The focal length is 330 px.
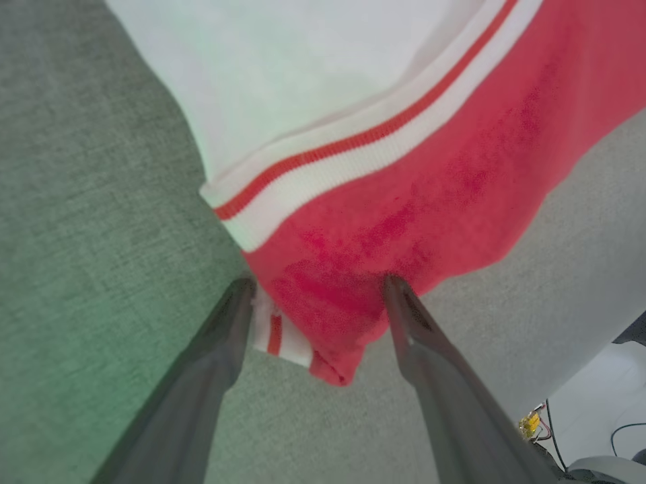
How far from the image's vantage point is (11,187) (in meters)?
0.076

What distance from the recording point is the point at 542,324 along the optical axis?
188mm

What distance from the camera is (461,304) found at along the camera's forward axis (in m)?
0.152

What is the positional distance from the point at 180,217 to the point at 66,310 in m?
0.038

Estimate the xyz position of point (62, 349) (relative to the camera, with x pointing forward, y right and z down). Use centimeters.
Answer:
(8.5, -6.9, 2.9)

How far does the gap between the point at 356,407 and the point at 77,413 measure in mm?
98

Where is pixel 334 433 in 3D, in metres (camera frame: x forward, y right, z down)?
(0.133, 0.005, 0.081)

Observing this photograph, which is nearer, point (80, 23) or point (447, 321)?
point (80, 23)

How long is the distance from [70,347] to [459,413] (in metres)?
0.098

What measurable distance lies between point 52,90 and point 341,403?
0.446 feet

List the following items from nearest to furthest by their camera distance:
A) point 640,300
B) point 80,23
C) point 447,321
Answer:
1. point 80,23
2. point 447,321
3. point 640,300

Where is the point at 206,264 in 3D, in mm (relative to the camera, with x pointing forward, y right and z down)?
(97, -34, 7)

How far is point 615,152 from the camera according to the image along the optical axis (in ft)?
0.613

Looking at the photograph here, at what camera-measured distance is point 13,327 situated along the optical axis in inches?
3.13

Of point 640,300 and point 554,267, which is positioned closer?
point 554,267

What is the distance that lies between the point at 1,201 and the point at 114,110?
34 millimetres

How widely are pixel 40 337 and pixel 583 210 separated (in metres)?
0.248

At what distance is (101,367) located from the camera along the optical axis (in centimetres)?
9.0

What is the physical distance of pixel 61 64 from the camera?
0.250 ft

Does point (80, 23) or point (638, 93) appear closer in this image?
point (80, 23)

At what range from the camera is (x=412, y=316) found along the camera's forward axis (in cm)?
8.8

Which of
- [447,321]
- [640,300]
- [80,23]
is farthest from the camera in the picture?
[640,300]

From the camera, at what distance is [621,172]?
194 mm
